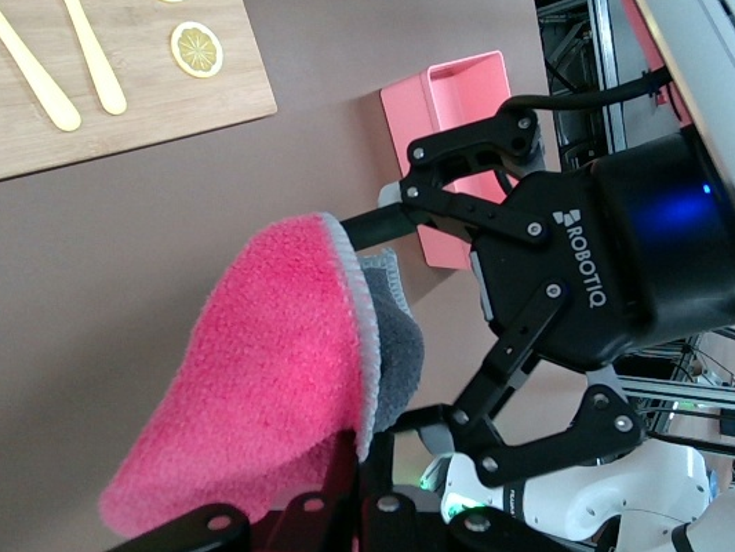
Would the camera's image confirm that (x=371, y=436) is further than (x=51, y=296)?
No

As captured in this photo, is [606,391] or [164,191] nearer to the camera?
[606,391]

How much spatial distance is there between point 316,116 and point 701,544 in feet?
2.19

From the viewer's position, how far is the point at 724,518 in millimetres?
526

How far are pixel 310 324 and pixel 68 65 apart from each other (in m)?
0.46

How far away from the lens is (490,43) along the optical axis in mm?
1075

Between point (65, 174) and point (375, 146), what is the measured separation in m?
0.44

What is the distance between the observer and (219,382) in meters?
0.17

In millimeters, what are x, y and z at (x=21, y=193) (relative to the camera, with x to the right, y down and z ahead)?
(-299, -71, 474)

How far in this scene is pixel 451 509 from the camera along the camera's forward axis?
79.4cm

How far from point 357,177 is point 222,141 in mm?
224

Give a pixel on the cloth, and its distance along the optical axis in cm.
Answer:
[248, 393], 16.4 cm

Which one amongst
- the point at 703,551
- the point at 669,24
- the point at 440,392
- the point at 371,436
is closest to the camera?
the point at 371,436

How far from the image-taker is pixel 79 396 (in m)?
0.51

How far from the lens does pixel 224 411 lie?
0.16 m

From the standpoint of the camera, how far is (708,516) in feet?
1.79

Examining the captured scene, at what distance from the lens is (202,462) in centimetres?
16.1

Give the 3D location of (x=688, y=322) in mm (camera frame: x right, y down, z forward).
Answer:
(131, 19, 210)
